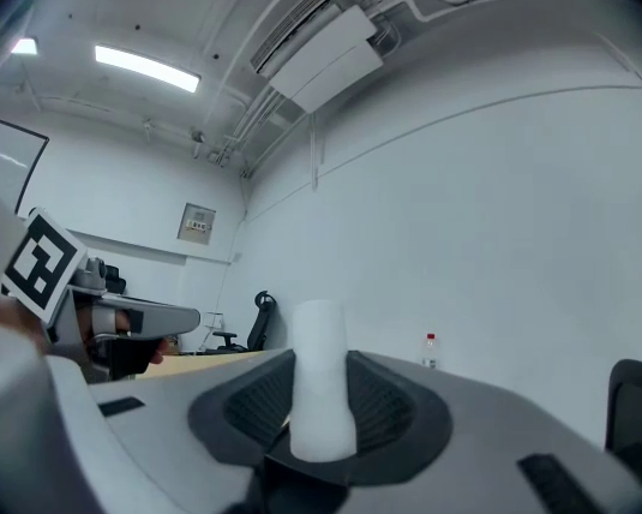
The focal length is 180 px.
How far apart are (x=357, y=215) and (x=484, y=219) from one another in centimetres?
72.5

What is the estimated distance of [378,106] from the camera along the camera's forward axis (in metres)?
1.25

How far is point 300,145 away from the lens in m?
2.00

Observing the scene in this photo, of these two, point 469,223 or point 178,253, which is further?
point 178,253

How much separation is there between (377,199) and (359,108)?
1.12 m

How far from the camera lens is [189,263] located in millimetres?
2240

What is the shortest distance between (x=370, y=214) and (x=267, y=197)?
1668mm

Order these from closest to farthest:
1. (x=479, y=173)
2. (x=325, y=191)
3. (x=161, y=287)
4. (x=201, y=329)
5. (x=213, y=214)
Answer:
(x=479, y=173) → (x=325, y=191) → (x=161, y=287) → (x=201, y=329) → (x=213, y=214)

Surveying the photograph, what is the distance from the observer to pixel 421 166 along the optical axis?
882 millimetres

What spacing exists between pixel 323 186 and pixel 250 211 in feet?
5.26

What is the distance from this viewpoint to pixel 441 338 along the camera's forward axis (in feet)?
2.17

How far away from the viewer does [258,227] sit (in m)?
2.28

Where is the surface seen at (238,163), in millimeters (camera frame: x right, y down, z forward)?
(-1406, -1583, 2730)

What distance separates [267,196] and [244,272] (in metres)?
1.05

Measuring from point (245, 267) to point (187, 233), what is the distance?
39.64 inches

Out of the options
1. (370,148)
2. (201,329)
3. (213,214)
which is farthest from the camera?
(213,214)

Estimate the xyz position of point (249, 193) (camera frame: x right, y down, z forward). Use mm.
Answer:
(-1243, -1091, 2919)

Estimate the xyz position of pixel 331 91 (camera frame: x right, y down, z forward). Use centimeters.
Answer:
(9.6, -152.9, 133.4)

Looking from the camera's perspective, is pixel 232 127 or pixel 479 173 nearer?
pixel 479 173

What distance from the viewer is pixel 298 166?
1.90 metres

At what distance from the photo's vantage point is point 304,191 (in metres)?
1.69

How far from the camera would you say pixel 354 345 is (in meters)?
0.97

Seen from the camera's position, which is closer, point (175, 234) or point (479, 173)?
point (479, 173)
